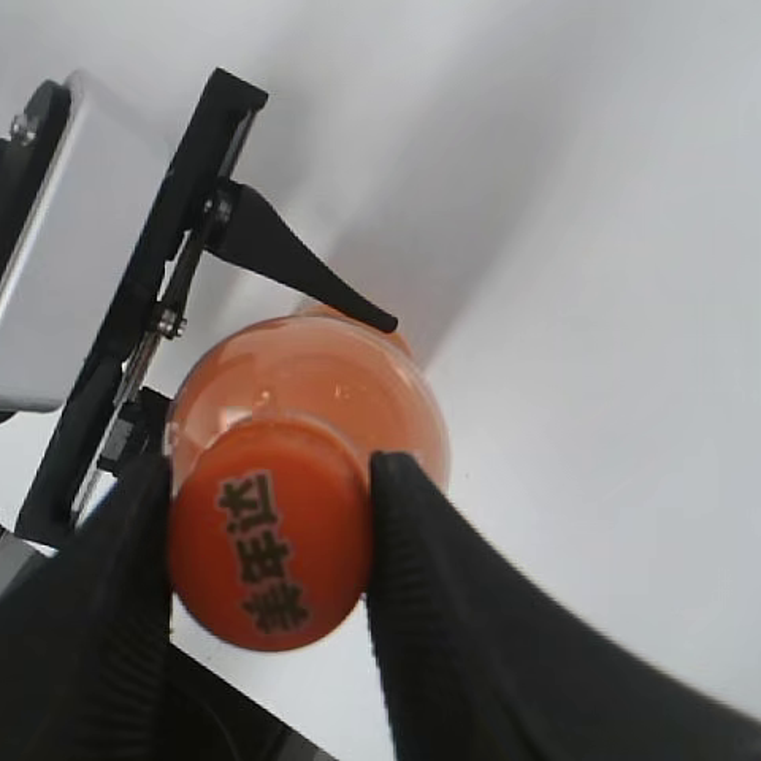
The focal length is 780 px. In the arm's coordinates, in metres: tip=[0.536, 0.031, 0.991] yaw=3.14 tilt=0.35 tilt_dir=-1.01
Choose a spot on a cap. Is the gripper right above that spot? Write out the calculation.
Cap: pixel (270, 555)
Spot straight below the gripper: (273, 514)
Gap right in the picture ~ 0.003 m
Gap up in the picture ~ 0.000 m
Picture right, in the arm's axes = (cos(yaw), sin(yaw)) = (cos(3.14), sin(3.14)) = (-1.000, 0.002)
Picture up, in the arm's axes = (-sin(yaw), cos(yaw)) = (-0.002, -1.000)
Move = gap right * picture right + gap up * picture up = 0.003 * (-1.000, 0.002) + 0.000 * (-0.002, -1.000) = (-0.003, 0.000) m
New position = tip + move = (0.536, 0.031) + (-0.003, 0.000) = (0.533, 0.031) m
Distance to move = sqrt((-0.003)**2 + 0.000**2) = 0.003 m
Lined up (within 0.02 m)? 0.003 < 0.02, so yes
